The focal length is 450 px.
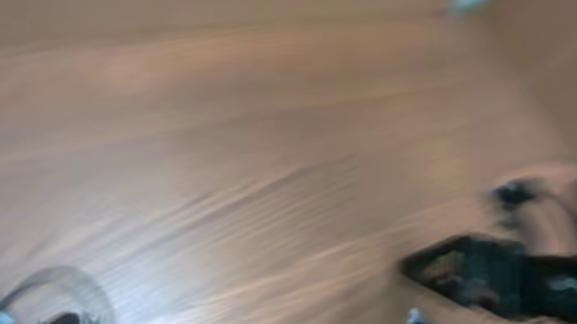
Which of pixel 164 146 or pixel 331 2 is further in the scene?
pixel 331 2

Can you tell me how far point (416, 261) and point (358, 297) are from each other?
0.150m

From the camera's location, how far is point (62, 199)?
47.0 cm

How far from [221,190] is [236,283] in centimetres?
11.9

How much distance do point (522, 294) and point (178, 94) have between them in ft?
1.506

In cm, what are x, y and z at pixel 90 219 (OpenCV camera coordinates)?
(-21.9, 6.4, 47.3)

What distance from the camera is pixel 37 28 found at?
523 millimetres

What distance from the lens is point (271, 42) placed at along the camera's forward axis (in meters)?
0.738

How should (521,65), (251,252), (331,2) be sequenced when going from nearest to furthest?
(251,252) < (331,2) < (521,65)

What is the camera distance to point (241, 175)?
0.588 m

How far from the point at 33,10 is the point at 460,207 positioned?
0.668m

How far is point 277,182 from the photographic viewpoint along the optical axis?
608mm

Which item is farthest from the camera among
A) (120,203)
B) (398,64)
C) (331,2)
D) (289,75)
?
(398,64)

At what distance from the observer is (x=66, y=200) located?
47.1 centimetres

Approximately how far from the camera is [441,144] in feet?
2.621

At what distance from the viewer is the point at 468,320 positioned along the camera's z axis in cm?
63.7

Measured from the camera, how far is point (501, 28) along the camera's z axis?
100.6 cm

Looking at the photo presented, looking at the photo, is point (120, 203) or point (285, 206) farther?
point (285, 206)

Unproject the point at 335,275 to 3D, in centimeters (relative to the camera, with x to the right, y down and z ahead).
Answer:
(5.9, 14.6, 57.7)

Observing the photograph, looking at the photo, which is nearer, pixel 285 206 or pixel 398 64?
pixel 285 206

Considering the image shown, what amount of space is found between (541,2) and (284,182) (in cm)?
68.7

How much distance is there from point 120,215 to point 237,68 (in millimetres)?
296

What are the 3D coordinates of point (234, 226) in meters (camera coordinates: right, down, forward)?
(-0.067, 0.080, 0.546)
